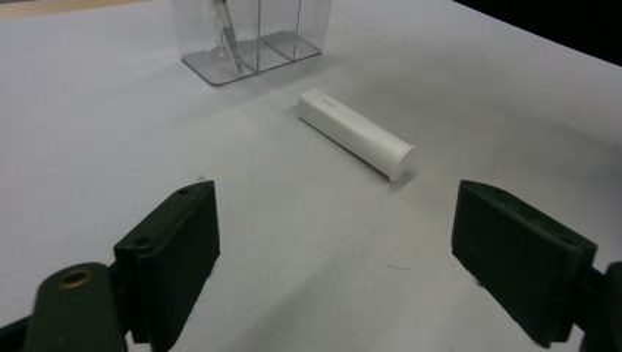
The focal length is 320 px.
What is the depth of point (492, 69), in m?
0.354
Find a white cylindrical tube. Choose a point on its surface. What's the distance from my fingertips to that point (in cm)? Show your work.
Where the fingertips would meet: at (338, 197), depth ≈ 11.4 cm
White cylindrical tube: at (338, 121), depth ≈ 21.6 cm
Ahead = object depth − fingertip depth = 21.6 − 11.4 = 10.2 cm
Right of the fingertips ≈ 0.9 cm
Down from the fingertips ≈ -4.5 cm
Total distance = √(ahead² + right² + down²) = √(10.2² + 0.9² + (-4.5)²) = 11.2 cm
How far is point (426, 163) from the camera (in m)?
0.229
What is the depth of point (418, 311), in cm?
15.3
